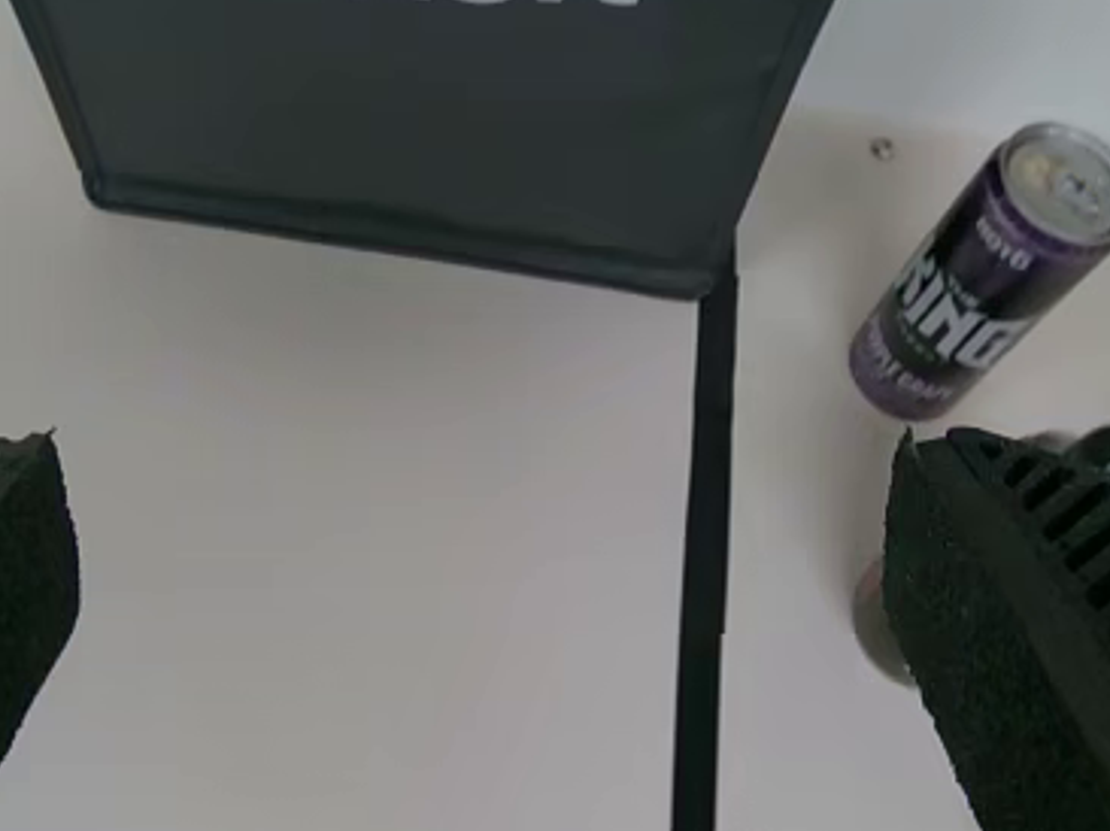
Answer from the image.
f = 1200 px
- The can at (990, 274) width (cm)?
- 5.3cm.
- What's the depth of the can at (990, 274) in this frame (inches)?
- 17.9in.
